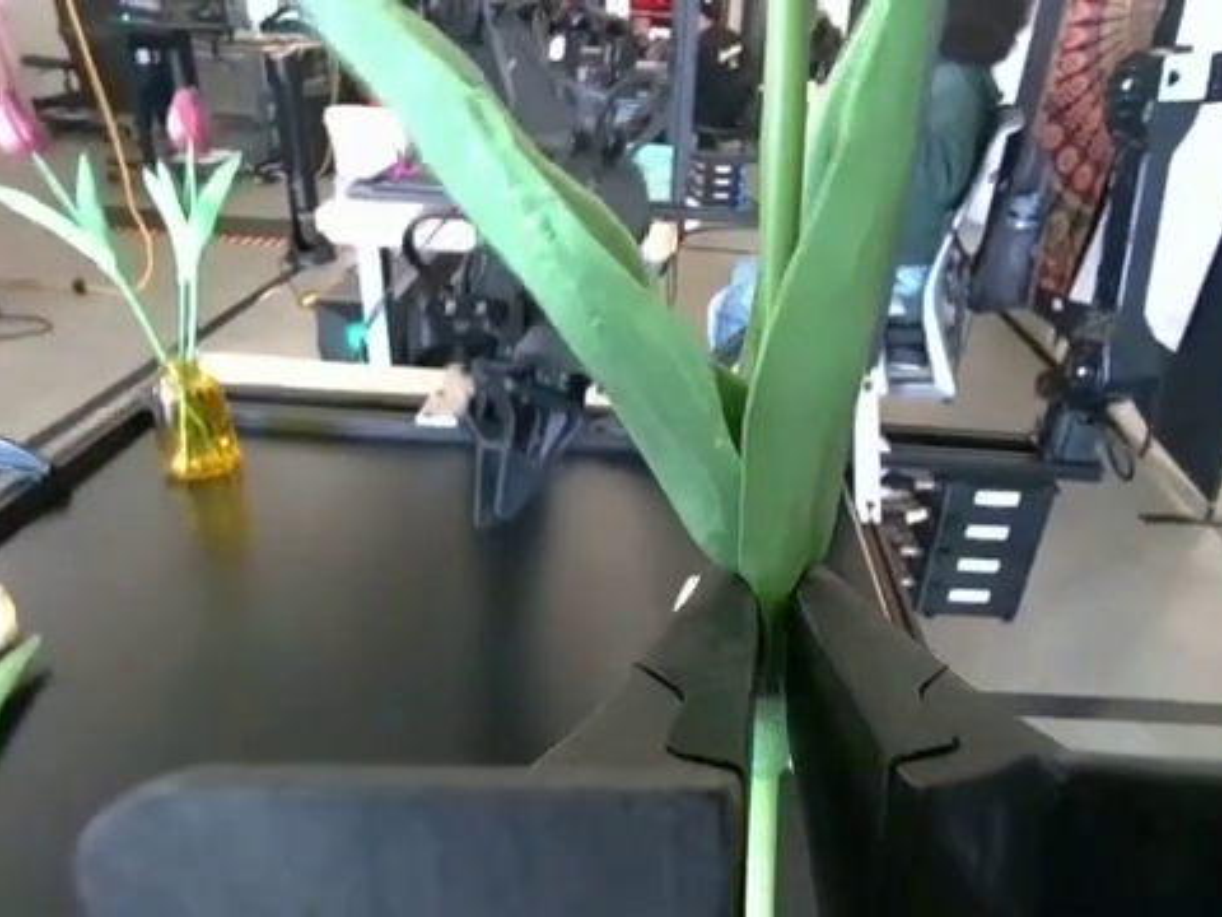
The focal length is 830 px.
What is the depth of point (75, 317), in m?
3.41
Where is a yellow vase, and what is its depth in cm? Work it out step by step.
Pixel: (197, 436)
Endpoints: (180, 360), (206, 480)
Apparent size = √((206 − 180)² + (480 − 360)²) = 123 px
Actual size ≈ 11.2 cm
Distance = focal length × actual size / apparent size = 830 × 11.2 / 123 = 75.6 cm
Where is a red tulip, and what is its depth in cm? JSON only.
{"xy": [16, 128], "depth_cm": 63.5}
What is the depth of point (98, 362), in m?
3.07
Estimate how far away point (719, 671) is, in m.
0.07
